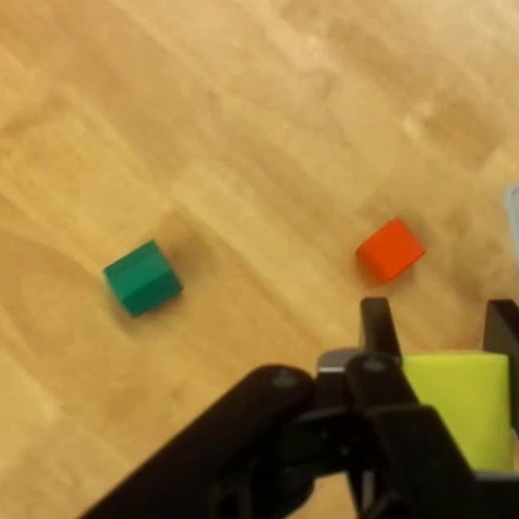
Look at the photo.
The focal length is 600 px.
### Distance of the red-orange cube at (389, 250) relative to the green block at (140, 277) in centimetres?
My estimate is 16.6 centimetres.

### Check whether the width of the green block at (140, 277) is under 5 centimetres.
Yes

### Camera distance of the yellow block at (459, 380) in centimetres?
The yellow block at (459, 380) sits about 14.5 centimetres away.

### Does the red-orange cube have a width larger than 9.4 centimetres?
No

